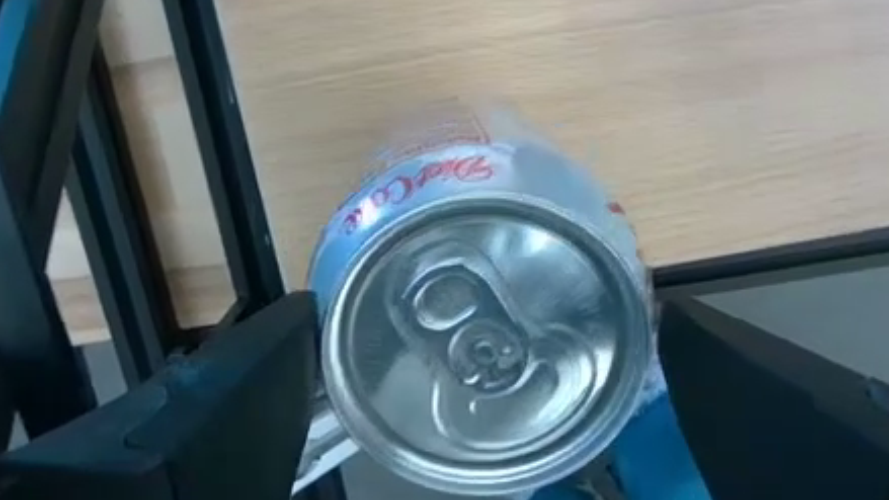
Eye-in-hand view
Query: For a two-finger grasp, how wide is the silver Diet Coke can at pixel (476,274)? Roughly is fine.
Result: 2 in.
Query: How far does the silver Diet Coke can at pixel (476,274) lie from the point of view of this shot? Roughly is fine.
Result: 4 in.
